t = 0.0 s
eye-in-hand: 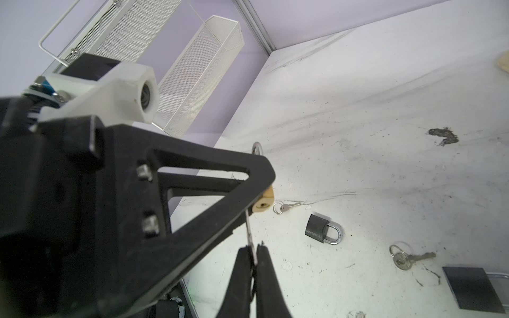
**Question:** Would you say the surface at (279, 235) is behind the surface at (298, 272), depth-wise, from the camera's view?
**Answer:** yes

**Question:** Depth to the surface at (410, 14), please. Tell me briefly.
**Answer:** Depth: 0.370 m.

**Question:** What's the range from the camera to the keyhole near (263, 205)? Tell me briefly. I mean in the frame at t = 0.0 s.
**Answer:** Close to 0.107 m.

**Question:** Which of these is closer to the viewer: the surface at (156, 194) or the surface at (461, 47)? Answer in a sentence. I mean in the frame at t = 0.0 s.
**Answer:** It looks like the surface at (156, 194) is nearer.

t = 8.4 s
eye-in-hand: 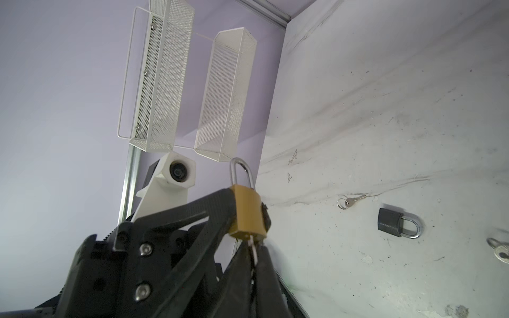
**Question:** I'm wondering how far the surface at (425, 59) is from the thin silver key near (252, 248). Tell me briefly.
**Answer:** Around 0.355 m, point to point.

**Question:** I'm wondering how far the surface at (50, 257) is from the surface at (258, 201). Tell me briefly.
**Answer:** Straight line: 0.695 m.

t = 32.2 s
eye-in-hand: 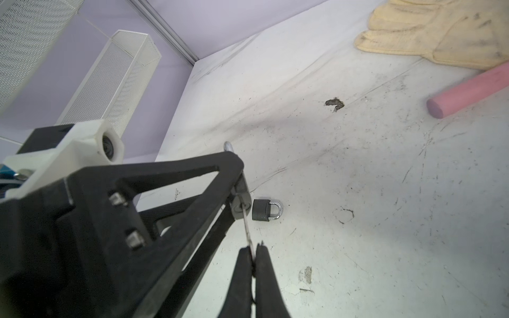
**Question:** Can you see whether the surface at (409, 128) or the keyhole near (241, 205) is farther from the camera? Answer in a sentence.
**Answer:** That would be the surface at (409, 128).

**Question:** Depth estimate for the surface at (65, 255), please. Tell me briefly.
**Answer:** Maybe 0.061 m.

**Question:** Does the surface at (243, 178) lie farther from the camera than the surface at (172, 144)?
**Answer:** no

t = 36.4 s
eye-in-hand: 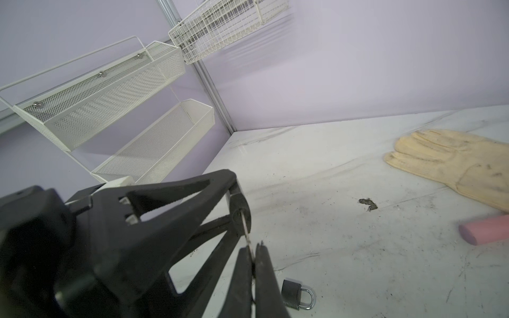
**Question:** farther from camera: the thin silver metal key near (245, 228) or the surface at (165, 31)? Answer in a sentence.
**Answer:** The surface at (165, 31) is more distant.

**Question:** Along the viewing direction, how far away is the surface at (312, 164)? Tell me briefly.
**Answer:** Maybe 0.474 m.

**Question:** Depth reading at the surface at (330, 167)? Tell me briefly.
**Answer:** Somewhere near 0.440 m.

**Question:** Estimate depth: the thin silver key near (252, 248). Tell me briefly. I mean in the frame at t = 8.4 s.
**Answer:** Somewhere near 0.089 m.

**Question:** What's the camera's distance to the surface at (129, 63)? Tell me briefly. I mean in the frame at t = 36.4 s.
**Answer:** 0.501 m from the camera.

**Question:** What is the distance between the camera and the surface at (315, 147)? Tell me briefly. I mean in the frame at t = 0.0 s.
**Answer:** Estimated at 0.357 m.

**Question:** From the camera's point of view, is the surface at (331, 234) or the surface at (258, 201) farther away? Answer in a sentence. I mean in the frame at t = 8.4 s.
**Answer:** That's the surface at (331, 234).

